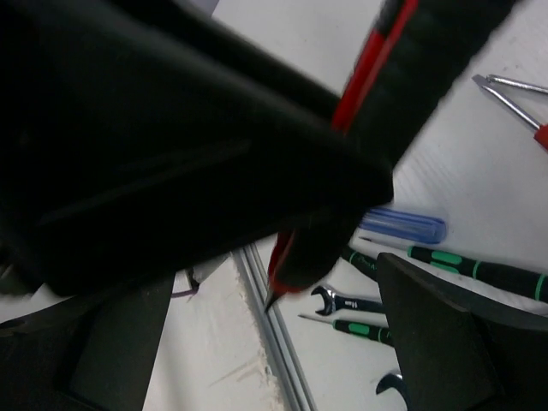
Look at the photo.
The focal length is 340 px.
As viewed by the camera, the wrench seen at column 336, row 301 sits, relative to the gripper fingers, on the right.
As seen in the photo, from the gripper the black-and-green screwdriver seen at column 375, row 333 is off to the right.
